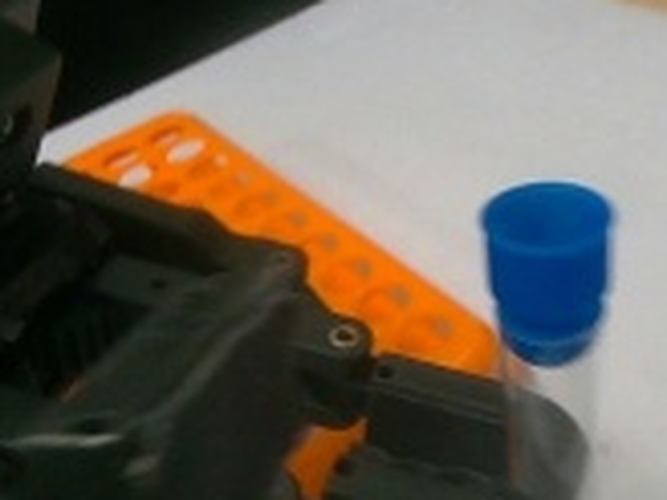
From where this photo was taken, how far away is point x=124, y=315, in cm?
16.4
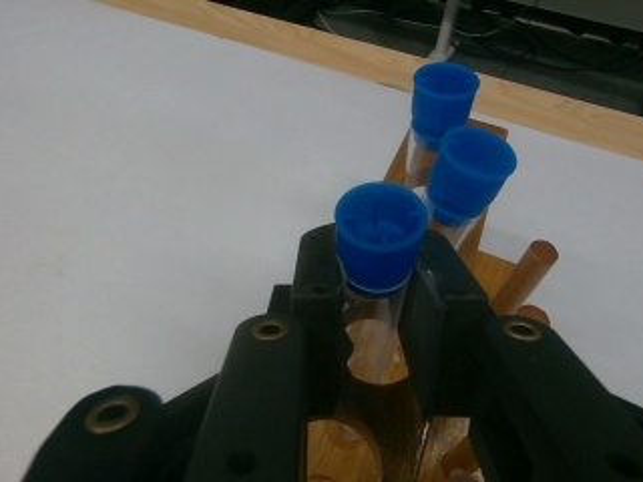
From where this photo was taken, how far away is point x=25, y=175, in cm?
26.2
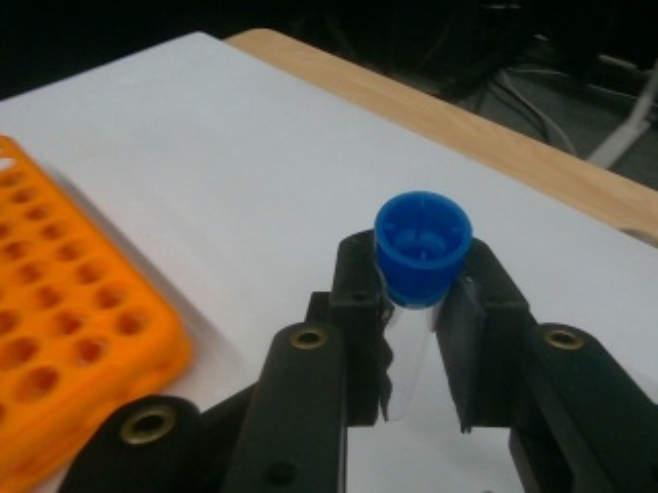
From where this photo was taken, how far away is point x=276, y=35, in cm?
61.7
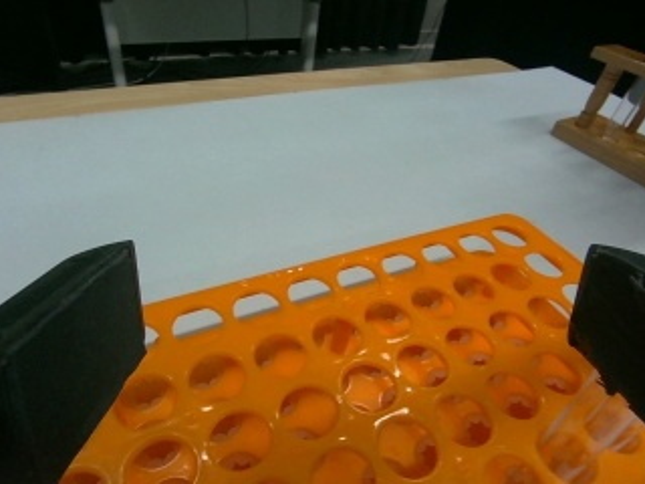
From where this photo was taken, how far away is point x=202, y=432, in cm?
12.8
